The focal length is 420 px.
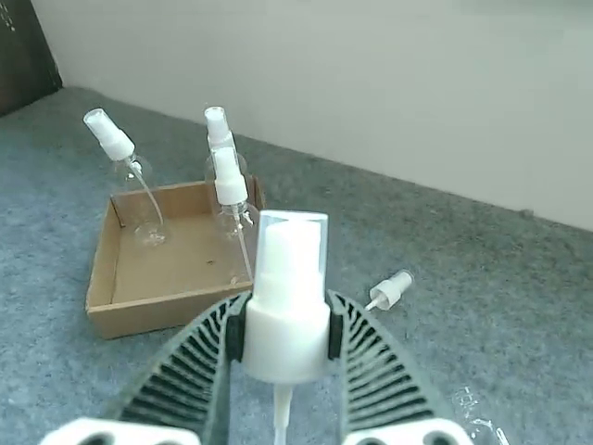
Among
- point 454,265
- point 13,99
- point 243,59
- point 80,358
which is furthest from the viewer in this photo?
point 13,99

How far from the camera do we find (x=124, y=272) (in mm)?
404

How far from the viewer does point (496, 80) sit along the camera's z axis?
1.311 ft

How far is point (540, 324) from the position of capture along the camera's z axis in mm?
363

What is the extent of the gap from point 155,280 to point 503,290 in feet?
1.073

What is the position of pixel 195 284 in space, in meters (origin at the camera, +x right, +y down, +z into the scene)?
(-0.104, 0.057, 0.394)

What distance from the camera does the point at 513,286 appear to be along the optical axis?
0.394m

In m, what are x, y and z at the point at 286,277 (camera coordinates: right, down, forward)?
(-0.005, 0.014, 0.105)

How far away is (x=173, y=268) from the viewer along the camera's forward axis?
0.409 m

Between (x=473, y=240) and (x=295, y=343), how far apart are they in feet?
1.244

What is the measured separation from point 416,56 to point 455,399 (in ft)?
1.041

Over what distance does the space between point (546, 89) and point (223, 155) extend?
0.301 metres

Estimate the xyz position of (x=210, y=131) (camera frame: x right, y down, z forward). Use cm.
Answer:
(-8.3, -7.9, 36.0)

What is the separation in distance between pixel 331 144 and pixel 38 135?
1.387ft

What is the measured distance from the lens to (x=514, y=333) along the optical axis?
35.6 cm

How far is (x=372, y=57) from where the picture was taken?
1.453ft

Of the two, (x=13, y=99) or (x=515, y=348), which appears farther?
(x=13, y=99)

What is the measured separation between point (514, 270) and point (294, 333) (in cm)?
36.8

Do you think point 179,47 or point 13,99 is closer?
point 179,47

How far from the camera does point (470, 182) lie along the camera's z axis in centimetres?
47.8

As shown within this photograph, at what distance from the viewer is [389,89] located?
0.455 m

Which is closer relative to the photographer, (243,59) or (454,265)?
(454,265)

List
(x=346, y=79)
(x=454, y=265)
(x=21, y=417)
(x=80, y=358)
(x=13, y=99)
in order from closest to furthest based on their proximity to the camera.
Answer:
(x=21, y=417) → (x=80, y=358) → (x=454, y=265) → (x=346, y=79) → (x=13, y=99)
